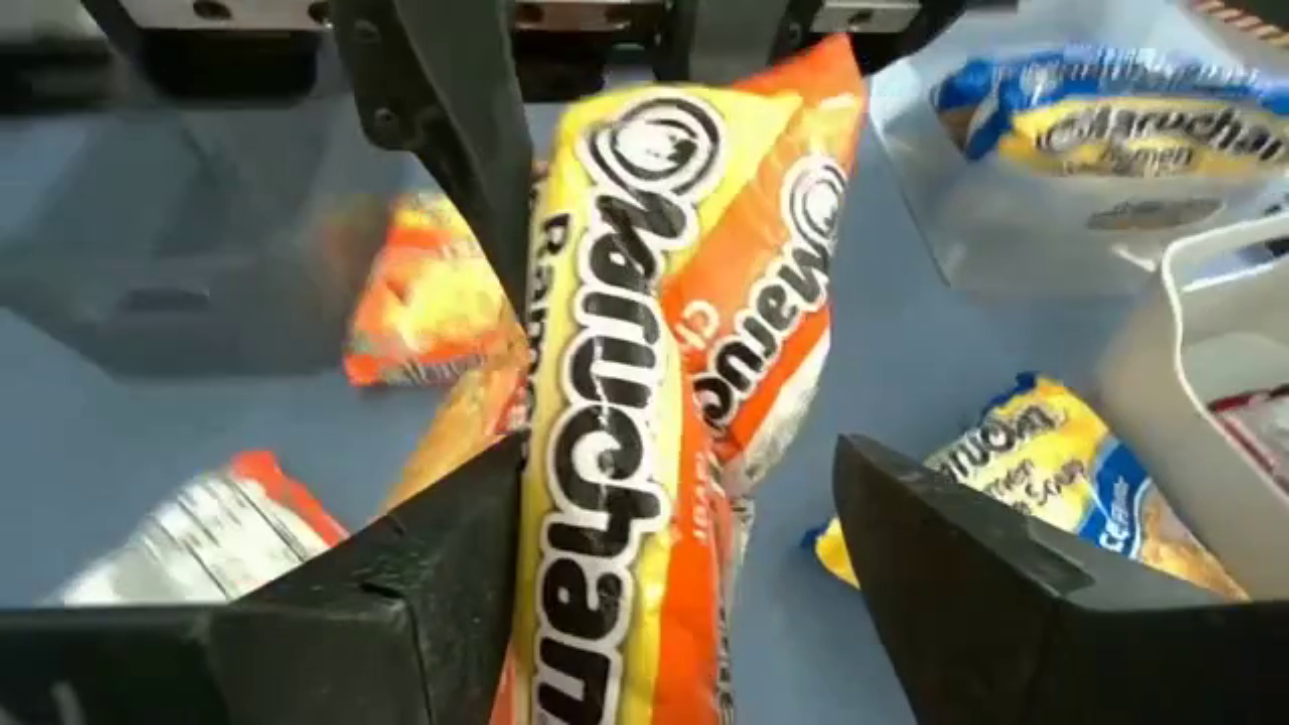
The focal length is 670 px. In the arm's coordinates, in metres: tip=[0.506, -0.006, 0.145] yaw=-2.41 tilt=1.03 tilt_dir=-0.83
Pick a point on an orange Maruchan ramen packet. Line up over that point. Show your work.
Orange Maruchan ramen packet: pixel (695, 168)
Spot straight below the gripper: (705, 472)
Offset right in the image: about -0.003 m
Offset up in the image: about 0.027 m
Image right, in the arm's axes = (cos(yaw), sin(yaw)) = (cos(-2.41), sin(-2.41)) = (-0.744, -0.668)
Image up, in the arm's axes = (-sin(yaw), cos(yaw)) = (0.668, -0.744)
Move = offset right * image right + offset up * image up = -0.003 * (-0.744, -0.668) + 0.027 * (0.668, -0.744) = (0.020, -0.018) m
New position = tip + move = (0.506, -0.006) + (0.020, -0.018) = (0.526, -0.024) m
Length of the move = sqrt(0.020^2 + (-0.018)^2) = 0.027 m
Lined up to begin with (within 0.02 m)? 0.027 >= 0.02, so no
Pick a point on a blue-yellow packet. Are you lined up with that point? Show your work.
Blue-yellow packet: pixel (1080, 109)
Spot straight below the gripper: (705, 472)
Offset right in the image: about 0.151 m
Offset up in the image: about 0.170 m
Image right, in the arm's axes = (cos(yaw), sin(yaw)) = (cos(-2.41), sin(-2.41)) = (-0.744, -0.668)
Image up, in the arm's axes = (-sin(yaw), cos(yaw)) = (0.668, -0.744)
Move = offset right * image right + offset up * image up = 0.151 * (-0.744, -0.668) + 0.170 * (0.668, -0.744) = (0.001, -0.227) m
New position = tip + move = (0.506, -0.006) + (0.001, -0.227) = (0.507, -0.233) m
Length of the move = sqrt(0.001^2 + (-0.227)^2) = 0.227 m
Lined up (within 0.02 m)? 0.227 >= 0.02, so no
